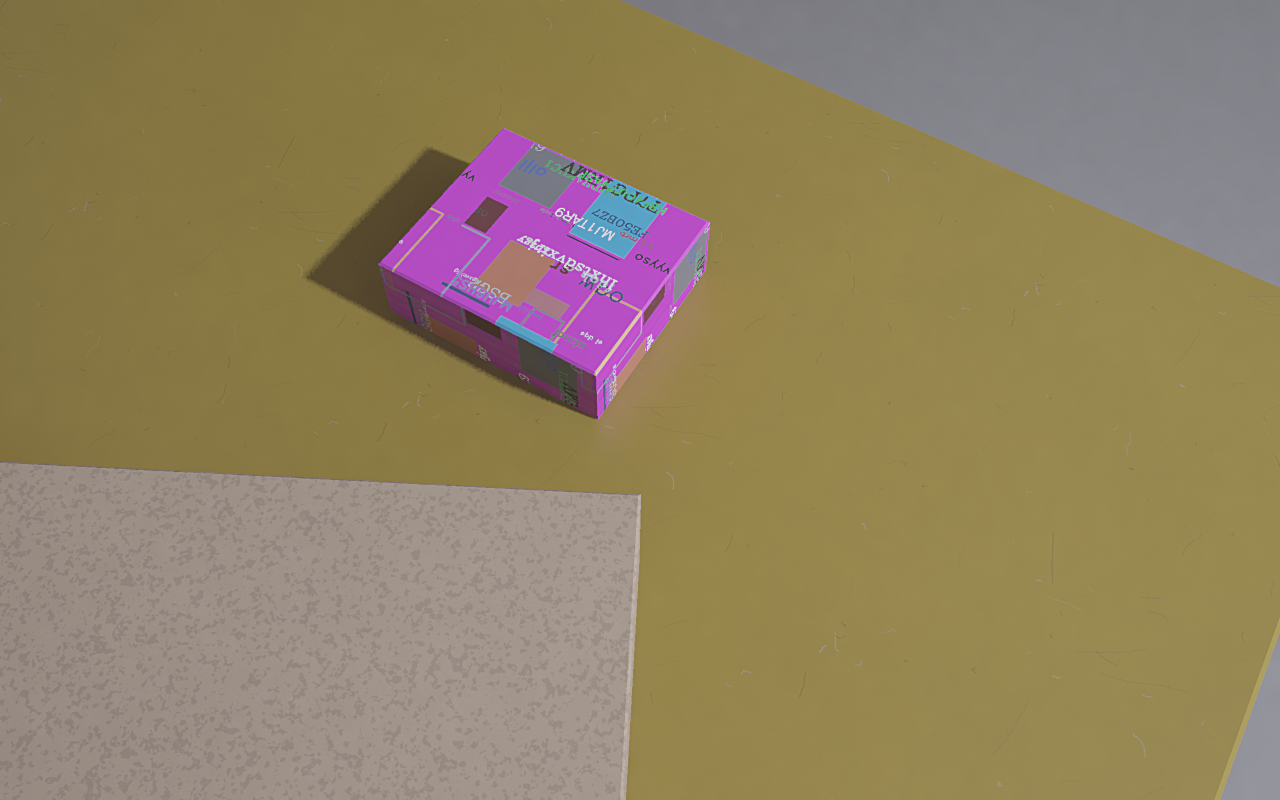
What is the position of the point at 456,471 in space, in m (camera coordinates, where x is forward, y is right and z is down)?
(0.376, -0.060, 0.023)

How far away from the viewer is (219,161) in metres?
0.447

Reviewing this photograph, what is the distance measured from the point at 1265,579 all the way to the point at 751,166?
229 millimetres

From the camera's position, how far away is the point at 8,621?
0.300 metres

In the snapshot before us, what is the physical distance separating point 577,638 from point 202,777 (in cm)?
9.7

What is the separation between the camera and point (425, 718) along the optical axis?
0.288m

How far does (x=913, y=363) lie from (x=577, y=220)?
0.127 metres

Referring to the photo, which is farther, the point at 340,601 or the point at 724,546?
the point at 724,546

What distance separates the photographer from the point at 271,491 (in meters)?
0.321

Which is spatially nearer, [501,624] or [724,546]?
[501,624]

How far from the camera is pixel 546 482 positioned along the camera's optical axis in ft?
1.229

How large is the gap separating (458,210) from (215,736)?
0.192 m

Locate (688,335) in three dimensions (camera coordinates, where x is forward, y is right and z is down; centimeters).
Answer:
(40.6, 1.7, -2.3)

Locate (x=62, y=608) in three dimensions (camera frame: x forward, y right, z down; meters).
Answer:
(0.302, -0.152, 0.055)

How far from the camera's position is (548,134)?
456 millimetres

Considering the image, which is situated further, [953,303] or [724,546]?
[953,303]

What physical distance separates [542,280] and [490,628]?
129 millimetres

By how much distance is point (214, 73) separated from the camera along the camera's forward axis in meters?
0.472

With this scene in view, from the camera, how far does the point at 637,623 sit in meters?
0.349

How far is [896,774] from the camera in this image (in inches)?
12.86

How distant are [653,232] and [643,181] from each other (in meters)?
0.057

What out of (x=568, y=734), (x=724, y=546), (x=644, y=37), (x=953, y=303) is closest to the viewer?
(x=568, y=734)

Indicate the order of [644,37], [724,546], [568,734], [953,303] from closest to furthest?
[568,734]
[724,546]
[953,303]
[644,37]
